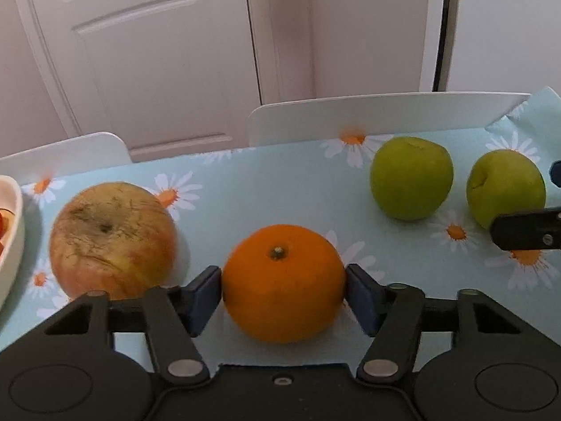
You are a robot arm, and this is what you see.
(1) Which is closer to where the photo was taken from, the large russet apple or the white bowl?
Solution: the large russet apple
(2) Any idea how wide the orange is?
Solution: approximately 0.052 metres
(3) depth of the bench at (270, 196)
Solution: approximately 0.225 metres
